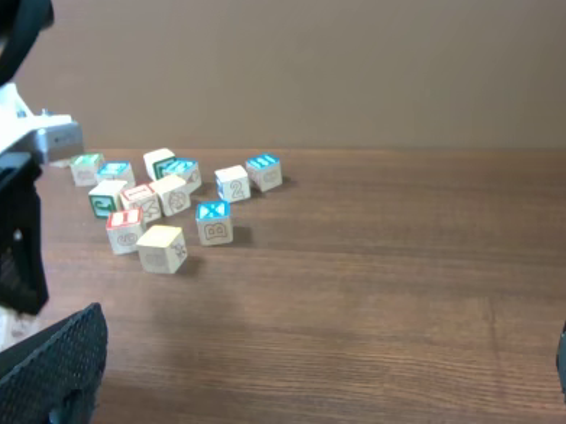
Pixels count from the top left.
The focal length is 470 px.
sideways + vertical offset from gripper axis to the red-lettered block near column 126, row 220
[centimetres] left 19.5 / down 16.1
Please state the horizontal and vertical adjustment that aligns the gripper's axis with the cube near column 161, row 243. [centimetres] left 14.8 / down 15.9
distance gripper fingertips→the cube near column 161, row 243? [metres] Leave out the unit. 0.341
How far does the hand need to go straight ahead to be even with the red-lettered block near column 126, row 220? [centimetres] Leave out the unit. 30.3
